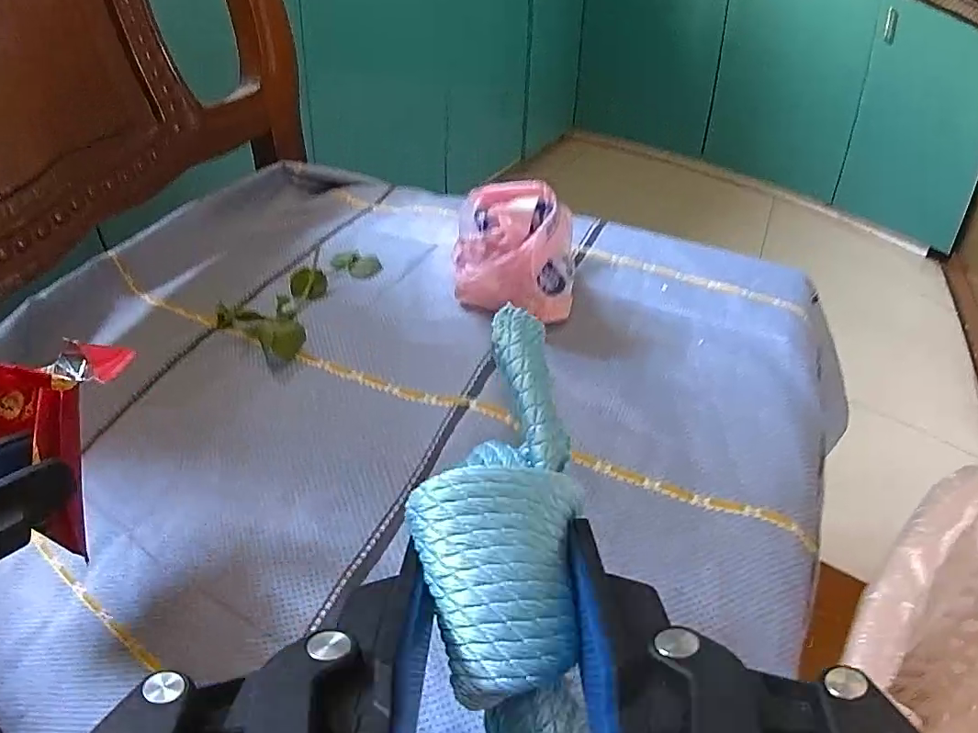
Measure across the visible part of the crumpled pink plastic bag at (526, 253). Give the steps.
Physical size: about 6.5 cm
Edge pixels: (452, 253), (573, 253)
Apparent size = 573 - 452 = 121 px
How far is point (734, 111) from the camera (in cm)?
142.2
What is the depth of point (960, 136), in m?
1.087
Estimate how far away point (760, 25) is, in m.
1.211
